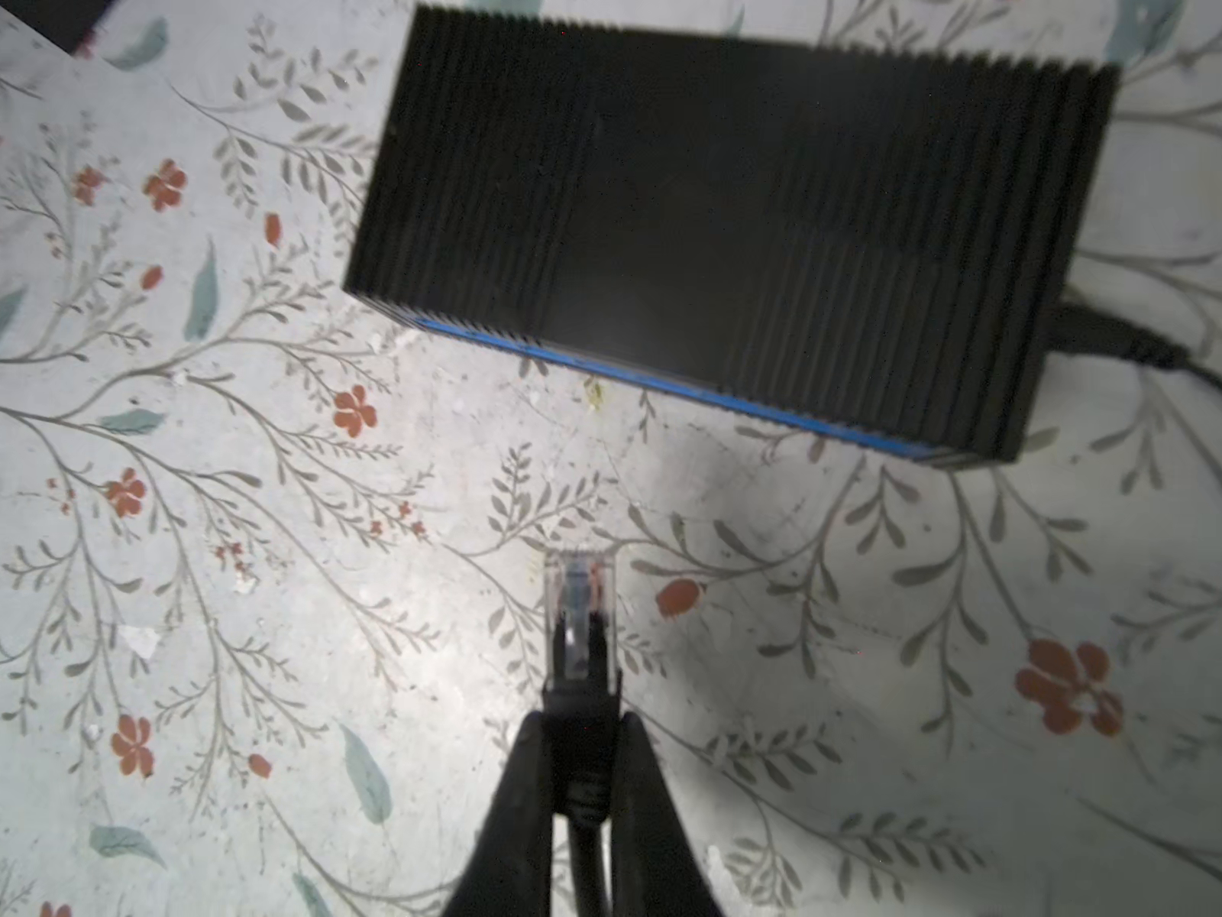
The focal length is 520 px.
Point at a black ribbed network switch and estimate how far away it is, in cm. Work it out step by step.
Pixel: (771, 231)
Opposite edges: (393, 98), (1064, 276)
Span in pixels = √((1064 − 393)² + (276 − 98)²) = 694 px
True span ≈ 13.9 cm
Depth = focal length × true span ÷ span in pixels = 520 × 13.9 ÷ 694 = 10.4 cm
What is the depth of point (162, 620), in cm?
16.2
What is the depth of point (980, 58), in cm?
9.1
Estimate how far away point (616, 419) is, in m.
0.131
